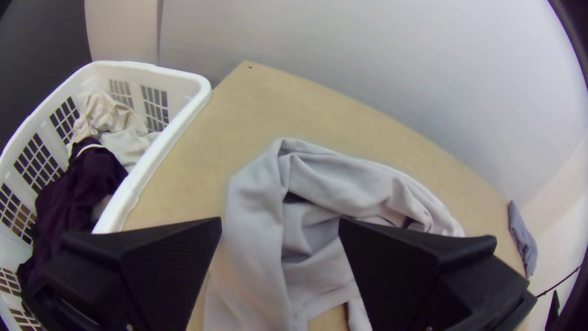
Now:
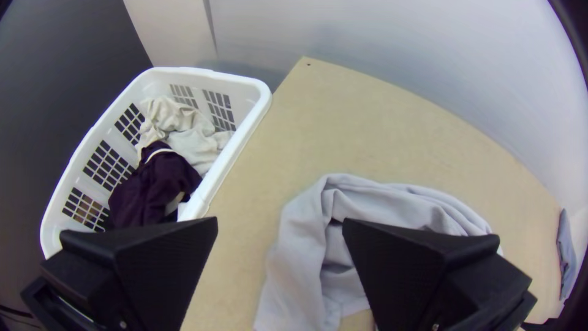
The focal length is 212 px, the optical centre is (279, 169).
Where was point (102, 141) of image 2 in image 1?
[35, 135]
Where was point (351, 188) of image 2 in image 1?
[308, 156]
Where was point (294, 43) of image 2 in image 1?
[236, 52]
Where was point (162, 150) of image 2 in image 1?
[93, 145]
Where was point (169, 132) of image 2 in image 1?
[101, 131]
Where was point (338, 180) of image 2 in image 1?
[293, 146]
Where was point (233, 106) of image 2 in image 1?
[169, 104]
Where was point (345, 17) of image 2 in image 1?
[291, 27]
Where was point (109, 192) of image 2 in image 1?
[37, 195]
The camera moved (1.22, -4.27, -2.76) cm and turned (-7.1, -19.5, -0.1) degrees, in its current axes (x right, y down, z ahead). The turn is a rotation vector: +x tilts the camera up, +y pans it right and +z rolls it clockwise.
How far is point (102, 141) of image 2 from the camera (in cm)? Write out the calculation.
In image 1: (35, 135)
Lens distortion: too large to triangulate
Depth ≈ 39.1 cm
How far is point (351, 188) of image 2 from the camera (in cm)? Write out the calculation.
In image 1: (308, 156)
Lens distortion: small
With the camera's turn undone = (308, 156) rotated by (7.1, 19.5, 0.1) degrees = (390, 126)
Parallax in y = 126 − 188 = -62 px
Pixels from centre = 126 − 169 = -43 px
Depth = (focal length × move down − pixels from centre × move ahead) ÷ parallax = (212 × (-4.27) − (-43) × (-2.76)) ÷ (-62) = (-905.24 − 118.68) ÷ (-62) = -1023.92 ÷ (-62) = 16.5 cm
